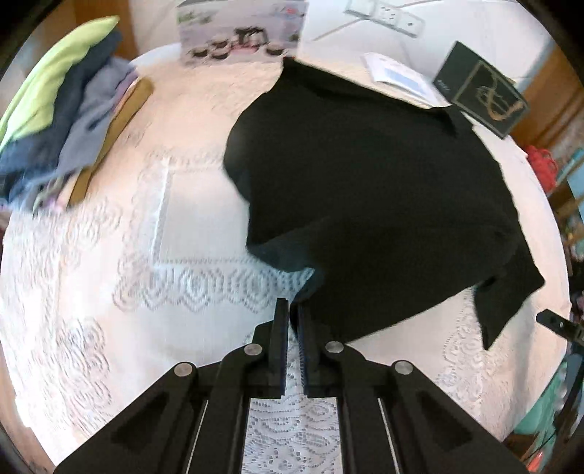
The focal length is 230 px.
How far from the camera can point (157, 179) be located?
7.39 inches

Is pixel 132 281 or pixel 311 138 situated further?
pixel 311 138

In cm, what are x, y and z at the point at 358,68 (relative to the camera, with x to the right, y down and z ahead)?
(14.2, -37.2, 34.3)

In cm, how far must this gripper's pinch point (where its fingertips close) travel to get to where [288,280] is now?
4.3

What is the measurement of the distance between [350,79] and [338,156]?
0.774ft

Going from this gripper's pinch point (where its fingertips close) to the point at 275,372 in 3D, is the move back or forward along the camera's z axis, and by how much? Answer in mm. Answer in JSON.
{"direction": "back", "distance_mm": 62}

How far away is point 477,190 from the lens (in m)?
0.245

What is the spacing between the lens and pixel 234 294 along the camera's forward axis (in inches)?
6.47

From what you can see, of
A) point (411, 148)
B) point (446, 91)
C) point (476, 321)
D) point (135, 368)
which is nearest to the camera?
point (135, 368)

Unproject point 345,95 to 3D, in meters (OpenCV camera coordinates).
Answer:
(0.075, -0.208, 0.252)

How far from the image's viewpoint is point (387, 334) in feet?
0.555

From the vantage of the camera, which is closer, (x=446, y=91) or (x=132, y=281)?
(x=132, y=281)

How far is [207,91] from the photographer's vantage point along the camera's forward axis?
24.8cm

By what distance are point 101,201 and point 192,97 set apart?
18.5 centimetres

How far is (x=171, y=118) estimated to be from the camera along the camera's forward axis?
8.70 inches

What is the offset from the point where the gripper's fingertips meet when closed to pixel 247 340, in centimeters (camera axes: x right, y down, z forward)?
(-3.2, 3.5, 2.3)

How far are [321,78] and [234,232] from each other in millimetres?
244

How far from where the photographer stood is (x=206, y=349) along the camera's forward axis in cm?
14.6

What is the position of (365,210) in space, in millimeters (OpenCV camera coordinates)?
(66, -31, 189)

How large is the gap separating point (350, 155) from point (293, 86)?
0.457 feet

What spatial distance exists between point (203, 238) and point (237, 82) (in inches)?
9.89

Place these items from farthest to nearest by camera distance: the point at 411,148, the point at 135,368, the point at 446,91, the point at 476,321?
the point at 446,91, the point at 411,148, the point at 476,321, the point at 135,368

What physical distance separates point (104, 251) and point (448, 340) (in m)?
0.348

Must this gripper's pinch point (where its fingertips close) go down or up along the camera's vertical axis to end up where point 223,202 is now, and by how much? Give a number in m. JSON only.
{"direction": "up", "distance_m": 0.073}

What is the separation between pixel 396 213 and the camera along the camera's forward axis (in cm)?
19.3

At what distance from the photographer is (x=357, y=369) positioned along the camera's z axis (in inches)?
2.52

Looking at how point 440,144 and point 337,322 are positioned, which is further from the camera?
point 440,144
